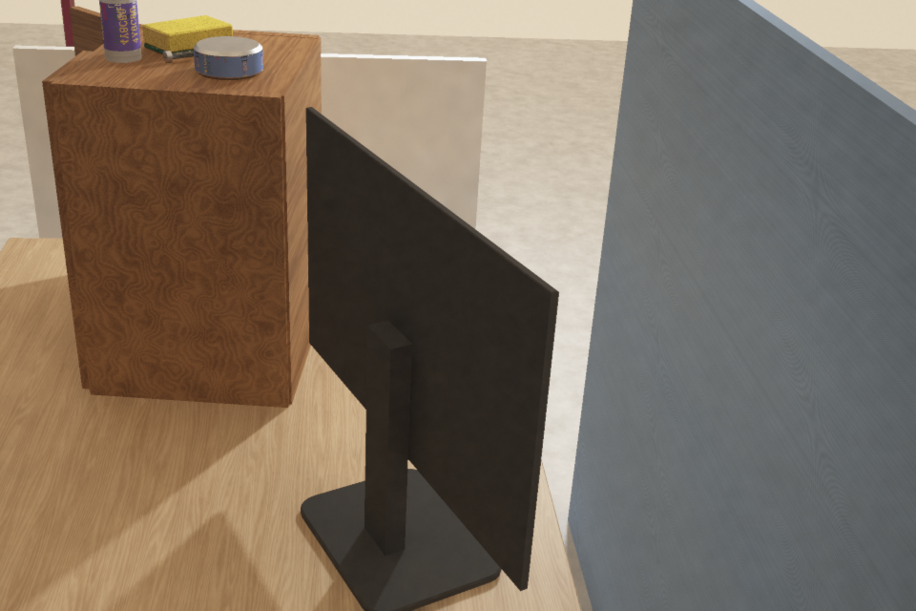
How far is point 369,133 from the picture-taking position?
6.941ft

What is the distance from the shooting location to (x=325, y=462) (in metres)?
1.389

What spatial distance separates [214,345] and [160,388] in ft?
0.352

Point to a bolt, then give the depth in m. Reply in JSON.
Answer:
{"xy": [176, 55], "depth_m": 1.396}

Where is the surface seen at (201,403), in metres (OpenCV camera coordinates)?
(-0.353, 0.135, 1.494)

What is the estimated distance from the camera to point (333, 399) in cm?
152.0

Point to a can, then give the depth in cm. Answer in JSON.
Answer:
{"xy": [228, 57], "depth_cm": 132.5}

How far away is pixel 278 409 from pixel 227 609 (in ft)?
1.263

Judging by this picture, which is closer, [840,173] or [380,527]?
[840,173]

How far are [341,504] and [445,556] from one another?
15.2 cm

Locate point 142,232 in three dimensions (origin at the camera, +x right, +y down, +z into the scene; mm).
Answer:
(-401, -93, 1380)

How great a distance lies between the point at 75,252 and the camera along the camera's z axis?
139.7 cm

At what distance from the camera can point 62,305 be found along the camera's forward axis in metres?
1.720

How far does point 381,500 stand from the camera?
1202mm

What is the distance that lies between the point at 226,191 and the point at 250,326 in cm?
19.1

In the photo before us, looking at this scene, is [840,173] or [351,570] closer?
[840,173]

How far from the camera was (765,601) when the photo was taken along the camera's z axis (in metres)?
1.251

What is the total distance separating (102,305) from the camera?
1432 mm

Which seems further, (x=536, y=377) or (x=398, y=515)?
(x=398, y=515)
